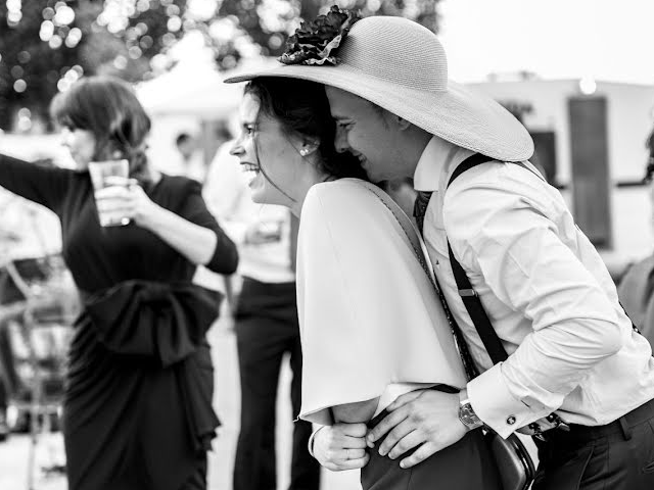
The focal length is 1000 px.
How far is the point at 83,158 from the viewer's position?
3.37 m

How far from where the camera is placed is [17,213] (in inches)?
277

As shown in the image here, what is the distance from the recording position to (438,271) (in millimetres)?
1872

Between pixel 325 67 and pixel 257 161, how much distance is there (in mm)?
283

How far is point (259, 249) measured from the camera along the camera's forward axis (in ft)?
15.3

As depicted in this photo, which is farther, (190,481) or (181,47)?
(181,47)

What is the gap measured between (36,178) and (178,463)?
1.09 meters

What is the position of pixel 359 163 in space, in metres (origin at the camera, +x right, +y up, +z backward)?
(0.06, 0.16, -2.03)

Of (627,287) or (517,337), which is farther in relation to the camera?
(627,287)

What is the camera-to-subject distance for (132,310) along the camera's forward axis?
3311mm

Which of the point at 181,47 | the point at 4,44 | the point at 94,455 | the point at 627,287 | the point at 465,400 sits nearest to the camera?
the point at 465,400

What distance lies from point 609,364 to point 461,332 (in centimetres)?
27

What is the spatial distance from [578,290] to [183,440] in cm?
207

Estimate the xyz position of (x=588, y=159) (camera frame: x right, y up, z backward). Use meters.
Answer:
(4.34, 1.42, -16.93)

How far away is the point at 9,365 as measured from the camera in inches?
257

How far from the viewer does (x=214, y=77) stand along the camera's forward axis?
10.7 m

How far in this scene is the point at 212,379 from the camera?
3.60 m

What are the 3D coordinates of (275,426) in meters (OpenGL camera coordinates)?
(-0.23, -0.82, -4.52)

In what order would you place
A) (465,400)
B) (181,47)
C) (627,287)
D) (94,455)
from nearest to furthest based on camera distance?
(465,400) < (94,455) < (627,287) < (181,47)

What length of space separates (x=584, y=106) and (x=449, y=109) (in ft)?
51.4

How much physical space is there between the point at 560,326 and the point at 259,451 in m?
2.94

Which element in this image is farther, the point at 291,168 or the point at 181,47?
the point at 181,47

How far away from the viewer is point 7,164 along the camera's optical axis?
3324 millimetres
